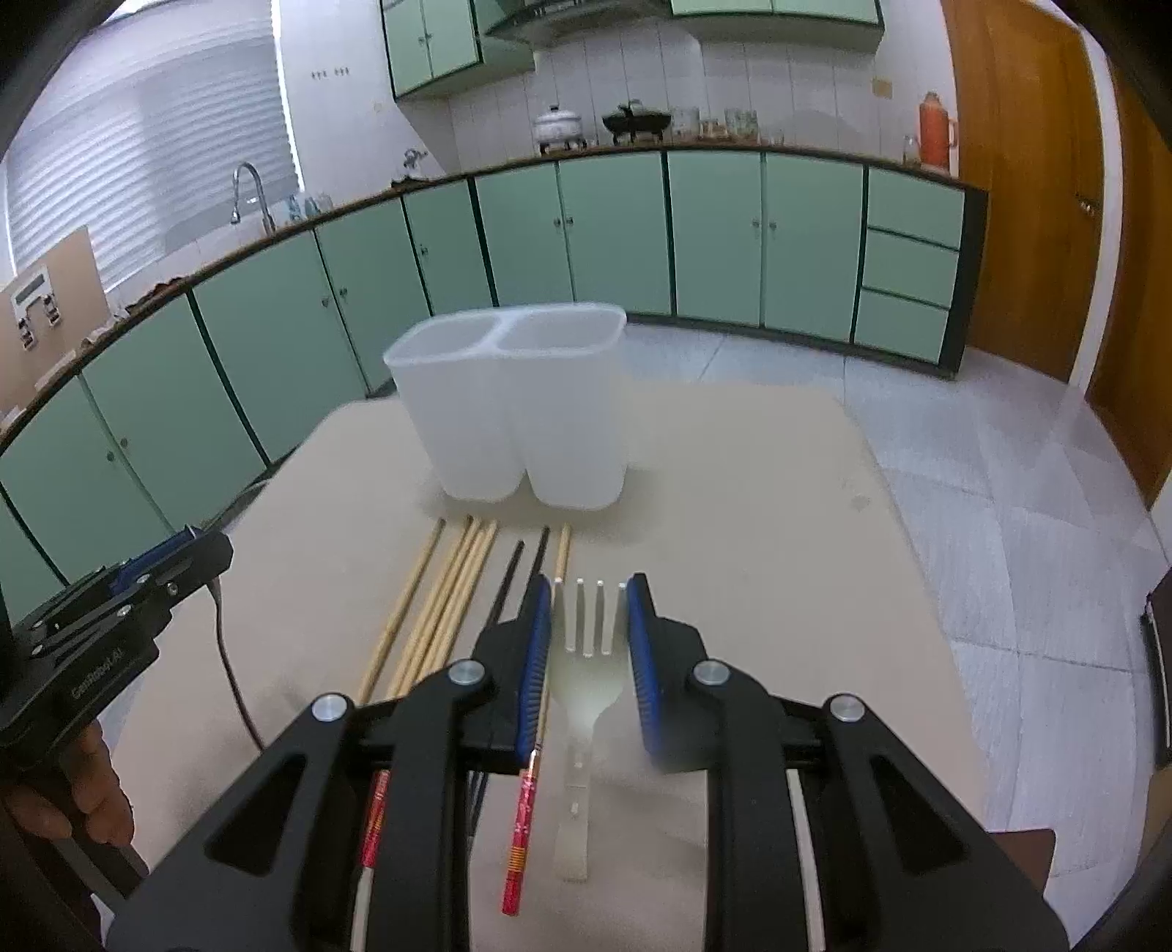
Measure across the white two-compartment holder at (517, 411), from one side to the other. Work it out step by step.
Physical span ~ 13.7 cm
Opposite edges: (505, 308), (506, 499)
Apparent span = sqrt((506 - 505)**2 + (499 - 308)**2) = 191 px
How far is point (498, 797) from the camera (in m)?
0.169
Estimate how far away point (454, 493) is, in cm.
33.2
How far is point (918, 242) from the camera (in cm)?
104.9
